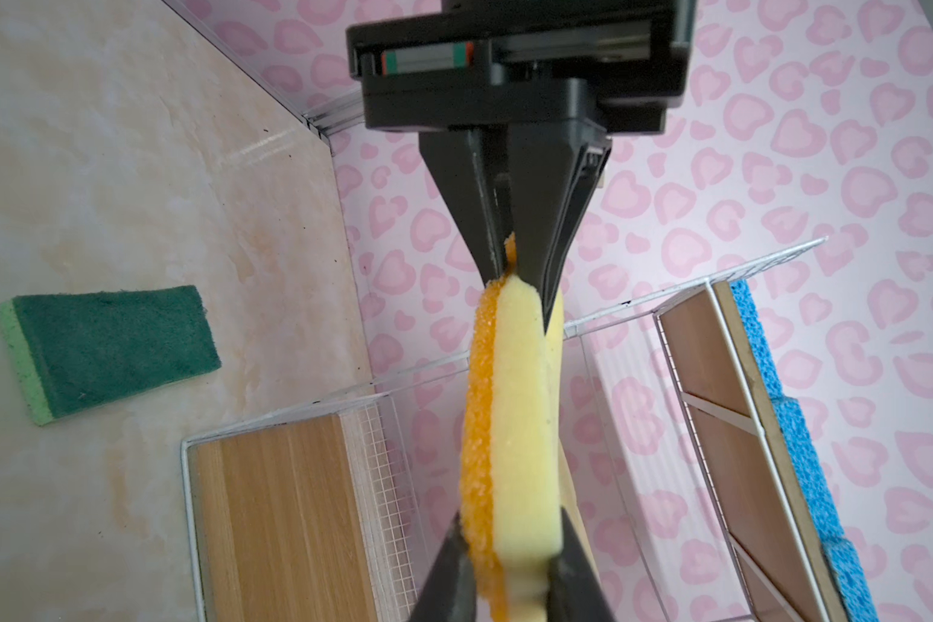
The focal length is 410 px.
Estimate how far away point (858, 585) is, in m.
0.230
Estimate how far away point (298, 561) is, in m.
0.373
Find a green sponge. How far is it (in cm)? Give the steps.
Pixel: (96, 348)
Endpoints: (94, 293), (127, 396)
Span in the image = sqrt((127 - 94)^2 + (396 - 293)^2) = 108 px
Real span: about 6.7 cm
Distance = focal length * real span / span in the image = 410 * 6.7 / 108 = 25.4 cm
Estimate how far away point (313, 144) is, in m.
0.648
